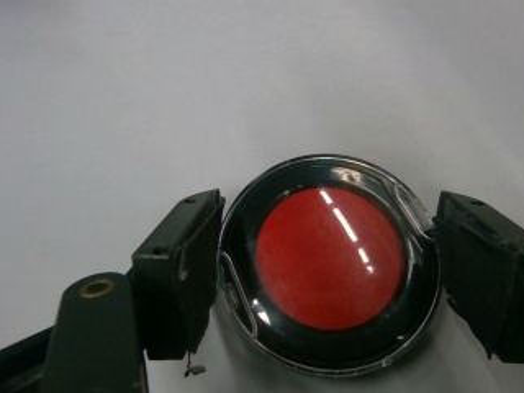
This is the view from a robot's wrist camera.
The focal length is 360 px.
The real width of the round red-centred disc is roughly 3.4 cm.
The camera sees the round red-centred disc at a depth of 8.4 cm.
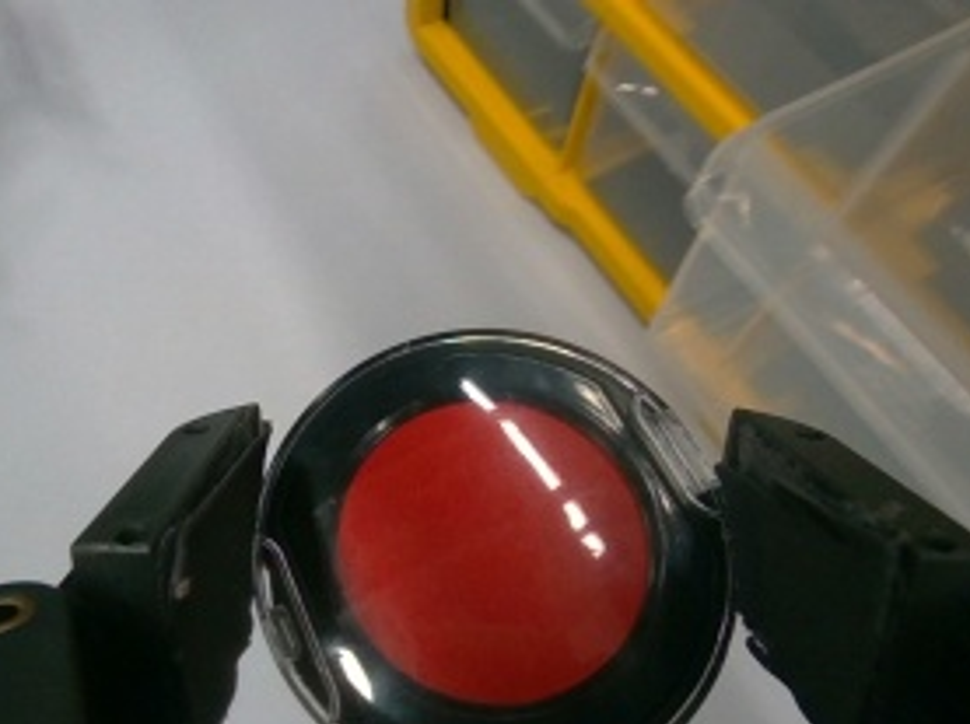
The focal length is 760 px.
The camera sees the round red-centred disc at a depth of 8.0 cm.
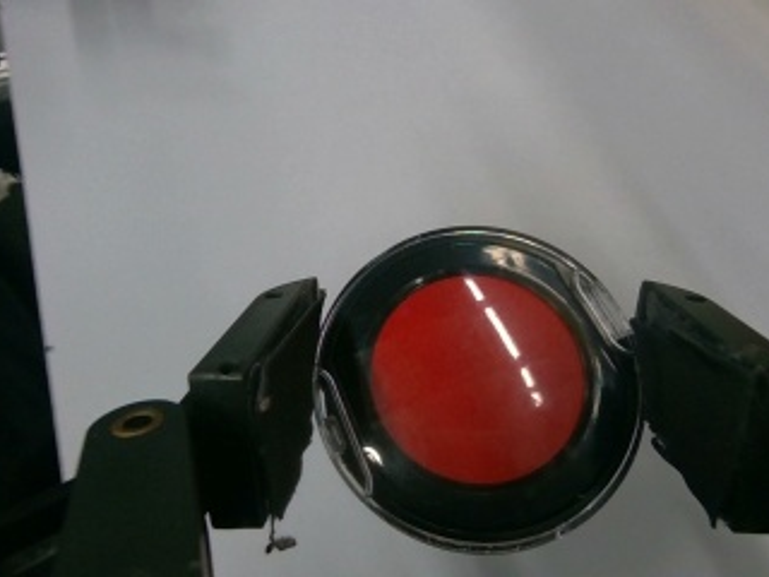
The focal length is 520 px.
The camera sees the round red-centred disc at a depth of 8.1 cm.
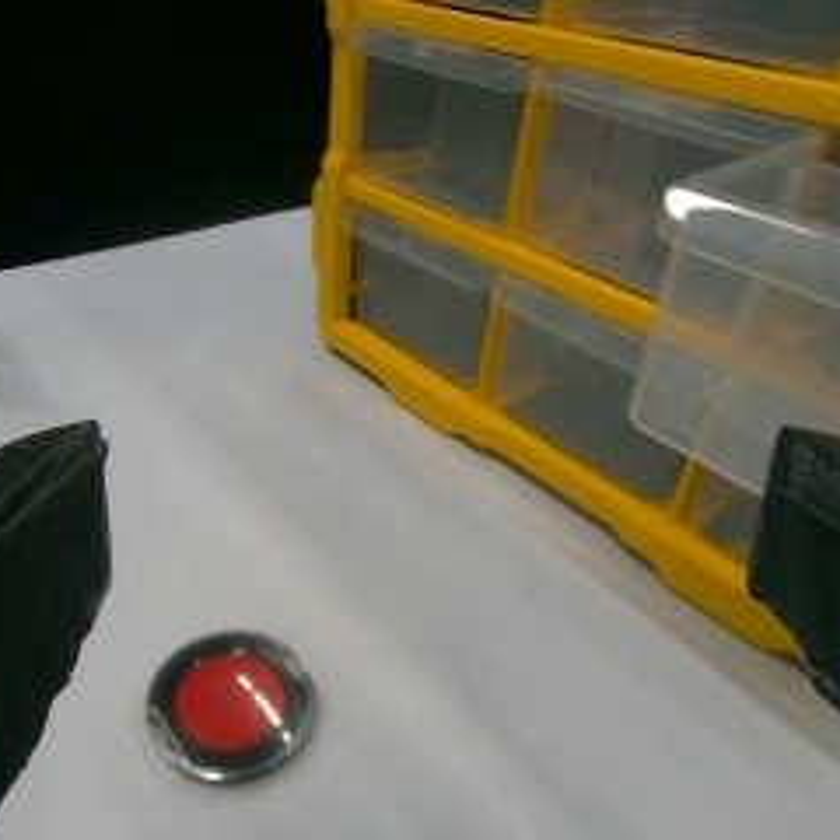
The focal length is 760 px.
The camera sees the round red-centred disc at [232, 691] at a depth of 28.5 cm.
